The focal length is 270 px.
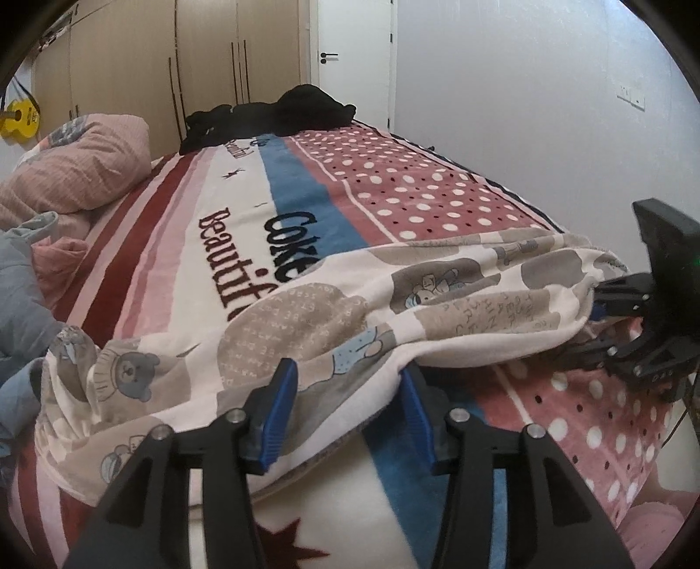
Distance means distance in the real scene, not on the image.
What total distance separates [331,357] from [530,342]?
117 mm

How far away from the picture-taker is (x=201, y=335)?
198mm

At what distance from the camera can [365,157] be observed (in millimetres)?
510

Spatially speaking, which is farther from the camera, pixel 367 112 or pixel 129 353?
pixel 367 112

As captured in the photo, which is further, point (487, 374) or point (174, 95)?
point (174, 95)

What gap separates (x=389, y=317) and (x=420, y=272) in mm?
50

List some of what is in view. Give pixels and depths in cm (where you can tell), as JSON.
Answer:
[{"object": "pants", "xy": [438, 315], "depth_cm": 16.0}, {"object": "wardrobes", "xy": [131, 75]}, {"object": "pink pillow", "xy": [75, 171]}]

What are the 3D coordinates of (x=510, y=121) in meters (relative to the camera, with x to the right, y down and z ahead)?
(1.047, -1.120, 1.225)

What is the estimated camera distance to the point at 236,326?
0.570 ft

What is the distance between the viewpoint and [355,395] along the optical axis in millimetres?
118

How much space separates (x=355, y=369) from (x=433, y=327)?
0.178 feet

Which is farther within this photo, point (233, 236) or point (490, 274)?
point (233, 236)

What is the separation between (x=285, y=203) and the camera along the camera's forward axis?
361 millimetres

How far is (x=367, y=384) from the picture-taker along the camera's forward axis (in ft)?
0.39

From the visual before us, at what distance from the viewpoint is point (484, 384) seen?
16.3 centimetres

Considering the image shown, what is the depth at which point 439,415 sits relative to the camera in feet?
0.25

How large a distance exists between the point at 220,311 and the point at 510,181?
1.89m

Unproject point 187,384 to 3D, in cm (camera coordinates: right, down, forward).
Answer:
(-11.1, 6.2, 15.4)
